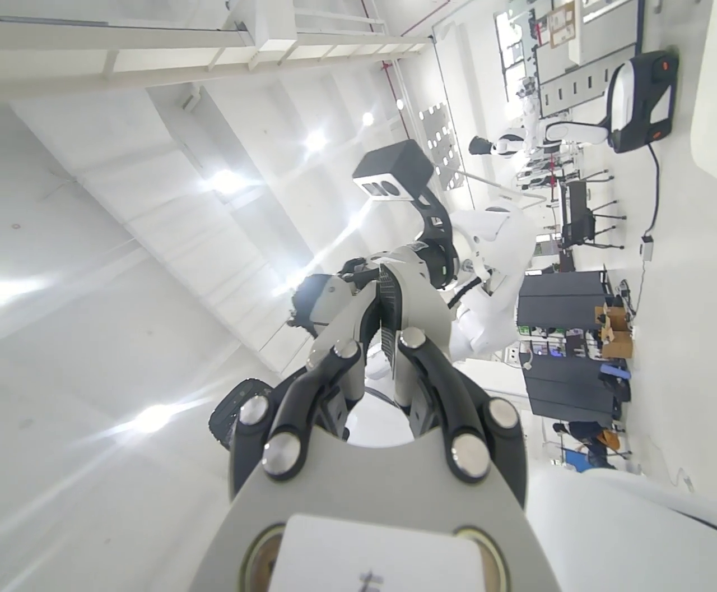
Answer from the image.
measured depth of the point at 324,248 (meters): 5.73
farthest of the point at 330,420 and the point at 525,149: point at 525,149
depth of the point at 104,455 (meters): 3.26
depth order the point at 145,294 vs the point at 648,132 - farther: point at 145,294
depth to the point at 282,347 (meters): 5.03
